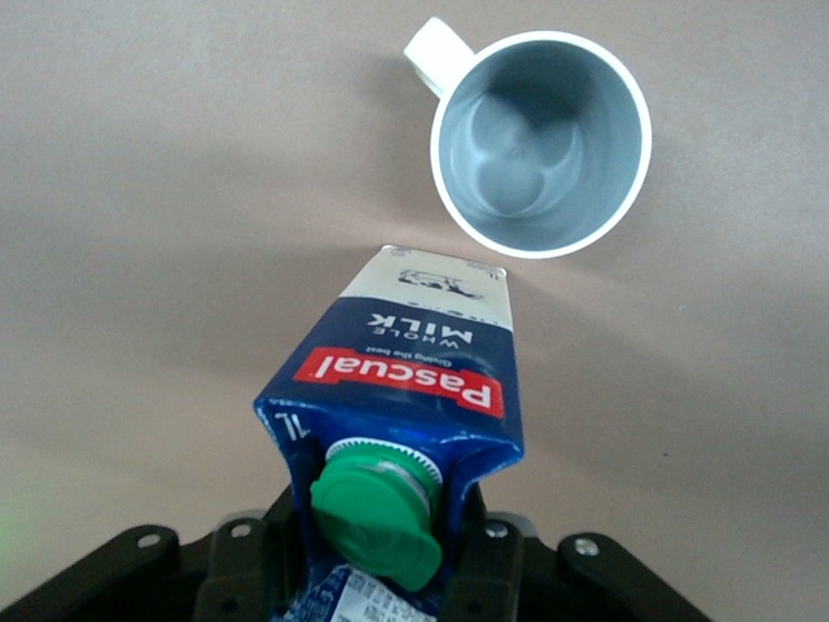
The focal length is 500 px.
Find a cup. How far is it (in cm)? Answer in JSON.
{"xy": [539, 152], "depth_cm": 27.8}
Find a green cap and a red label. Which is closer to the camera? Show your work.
Green cap: pixel (376, 493), depth ≈ 11.0 cm
Red label: pixel (329, 366), depth ≈ 13.1 cm
Comparison: 11.0 < 13.1
Closer: green cap
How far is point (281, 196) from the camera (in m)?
0.300
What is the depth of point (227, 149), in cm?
29.5
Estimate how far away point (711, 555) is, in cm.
34.7
